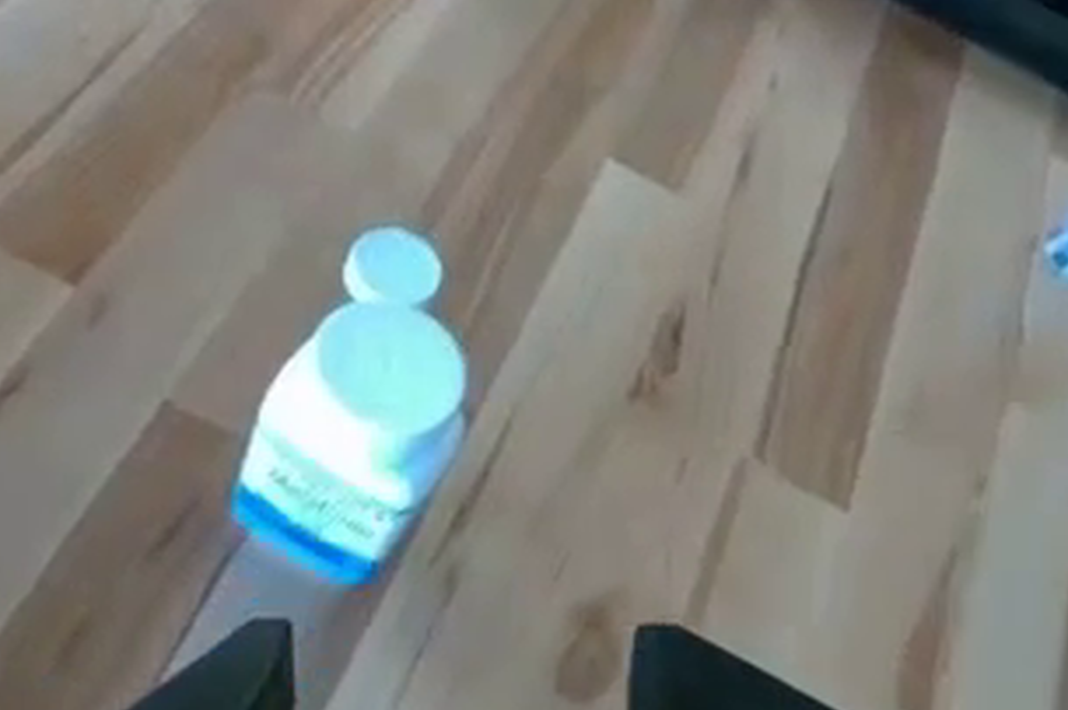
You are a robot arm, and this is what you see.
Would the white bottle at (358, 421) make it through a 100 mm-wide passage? yes
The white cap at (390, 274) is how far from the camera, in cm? Seen from the camera, the white cap at (390, 274) lies at a depth of 31.7 cm.
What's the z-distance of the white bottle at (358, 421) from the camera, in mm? From the lens, the white bottle at (358, 421) is about 270 mm away.
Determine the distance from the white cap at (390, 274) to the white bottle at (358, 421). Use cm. In the real scene, the white cap at (390, 274) and the white bottle at (358, 421) are separated by 6.5 cm, point to point.
